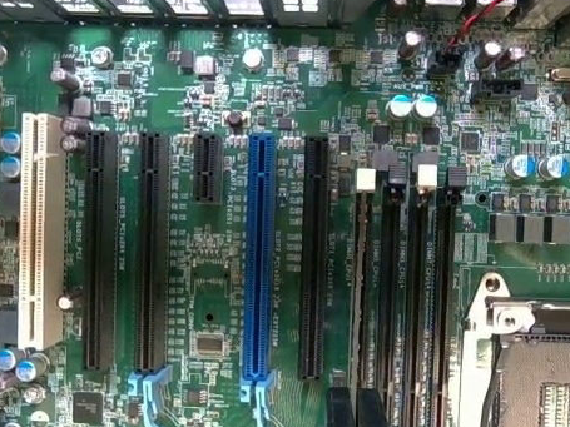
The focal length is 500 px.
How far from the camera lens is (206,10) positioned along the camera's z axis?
18.0 cm

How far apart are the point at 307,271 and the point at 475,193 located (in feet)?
0.231

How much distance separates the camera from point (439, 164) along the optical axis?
0.185 m

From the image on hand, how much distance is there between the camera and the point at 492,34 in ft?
0.596

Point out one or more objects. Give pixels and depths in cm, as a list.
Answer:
- square chip socket [559, 376]: 17.9 cm
- big green board [207, 273]: 19.3 cm
- ram [360, 287]: 18.5 cm

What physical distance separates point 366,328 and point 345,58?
103mm

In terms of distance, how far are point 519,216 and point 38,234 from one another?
177mm

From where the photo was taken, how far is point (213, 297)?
0.192 metres

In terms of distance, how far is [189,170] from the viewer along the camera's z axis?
193 mm

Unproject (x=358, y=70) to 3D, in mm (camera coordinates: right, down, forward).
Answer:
(28, -54, 187)

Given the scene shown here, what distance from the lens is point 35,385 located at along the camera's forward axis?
0.648 ft

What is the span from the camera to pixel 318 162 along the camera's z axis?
0.181m

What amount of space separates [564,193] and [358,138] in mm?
81

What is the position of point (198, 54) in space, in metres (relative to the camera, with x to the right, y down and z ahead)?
(-0.033, -0.061, 0.192)

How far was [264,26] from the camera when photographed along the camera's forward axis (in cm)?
19.0
